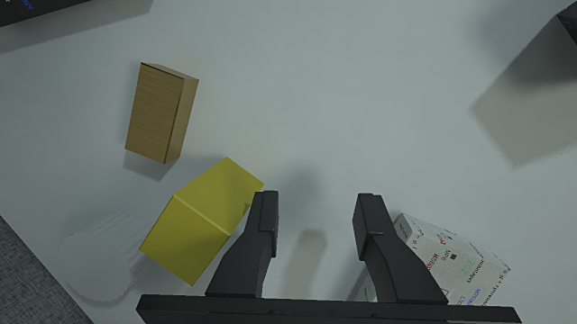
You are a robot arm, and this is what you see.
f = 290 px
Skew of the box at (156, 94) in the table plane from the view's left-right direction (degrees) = 70
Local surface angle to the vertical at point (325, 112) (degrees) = 90
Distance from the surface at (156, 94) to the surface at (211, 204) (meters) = 0.076
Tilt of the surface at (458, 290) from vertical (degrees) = 90
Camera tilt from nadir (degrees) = 17
